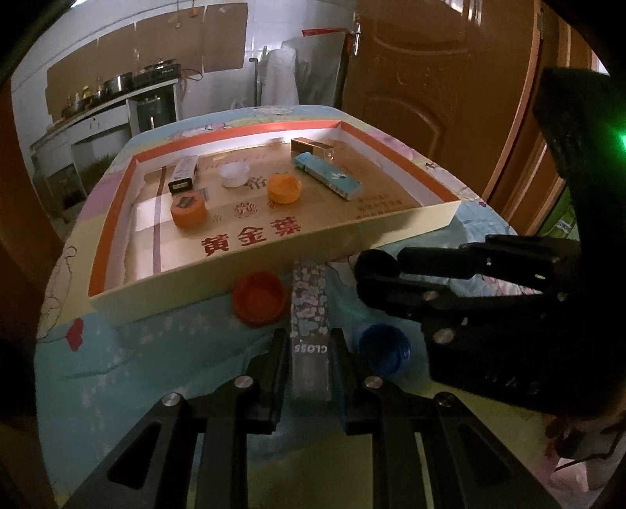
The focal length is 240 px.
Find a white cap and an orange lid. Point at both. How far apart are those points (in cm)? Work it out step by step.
White cap: pixel (233, 174), depth: about 20.7 cm
Orange lid: pixel (259, 297), depth: about 13.4 cm
Offset across the image: about 11.7 cm
Depth offset = 20.7 - 13.4 = 7.3 cm
Straight-line distance = sqrt(offset across the image^2 + depth offset^2) = sqrt(11.7^2 + 7.3^2) = 13.8 cm
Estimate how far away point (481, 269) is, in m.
0.118
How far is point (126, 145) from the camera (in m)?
0.353
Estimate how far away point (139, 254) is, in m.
0.154
